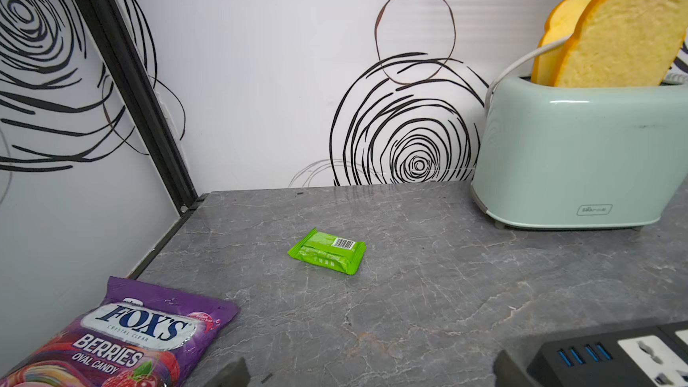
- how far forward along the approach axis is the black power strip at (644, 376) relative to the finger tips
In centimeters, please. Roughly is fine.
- Looks like 6 centimeters.
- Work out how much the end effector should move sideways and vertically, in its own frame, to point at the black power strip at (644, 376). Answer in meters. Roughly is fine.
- Move the gripper 0.19 meters right and 0.08 meters down.
